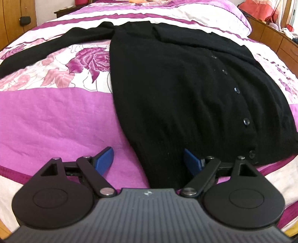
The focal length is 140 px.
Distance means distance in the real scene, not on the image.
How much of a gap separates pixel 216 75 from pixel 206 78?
3.0 cm

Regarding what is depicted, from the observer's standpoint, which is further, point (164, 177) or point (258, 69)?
point (258, 69)

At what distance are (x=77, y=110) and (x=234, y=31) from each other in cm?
121.9

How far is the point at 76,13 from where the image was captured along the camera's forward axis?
0.767 m

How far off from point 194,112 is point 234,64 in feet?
0.665

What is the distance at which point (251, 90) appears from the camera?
212mm

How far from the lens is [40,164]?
0.357 feet

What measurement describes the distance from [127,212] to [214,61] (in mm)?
298

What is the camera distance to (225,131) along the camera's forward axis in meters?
0.156

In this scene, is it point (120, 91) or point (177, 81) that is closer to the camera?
point (120, 91)

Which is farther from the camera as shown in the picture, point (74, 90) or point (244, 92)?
point (244, 92)

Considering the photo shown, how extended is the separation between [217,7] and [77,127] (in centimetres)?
113.6

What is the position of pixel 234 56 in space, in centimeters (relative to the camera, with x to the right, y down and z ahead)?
(24.6, -17.5, 31.7)

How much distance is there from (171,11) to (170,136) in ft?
2.840

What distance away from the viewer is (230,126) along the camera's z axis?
0.526 ft

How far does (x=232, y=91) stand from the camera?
200 mm

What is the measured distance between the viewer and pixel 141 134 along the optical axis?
143 mm

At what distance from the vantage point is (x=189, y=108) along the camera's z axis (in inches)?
6.62

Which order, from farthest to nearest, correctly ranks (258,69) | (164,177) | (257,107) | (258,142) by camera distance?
(258,69) > (257,107) > (258,142) > (164,177)

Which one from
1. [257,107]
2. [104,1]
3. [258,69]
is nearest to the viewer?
[257,107]

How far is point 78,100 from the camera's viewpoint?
156 mm

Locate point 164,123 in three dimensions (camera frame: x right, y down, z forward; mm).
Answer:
(17, 7, 152)

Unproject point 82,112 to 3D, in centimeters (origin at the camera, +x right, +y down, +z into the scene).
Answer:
(-7.6, -0.5, 14.8)
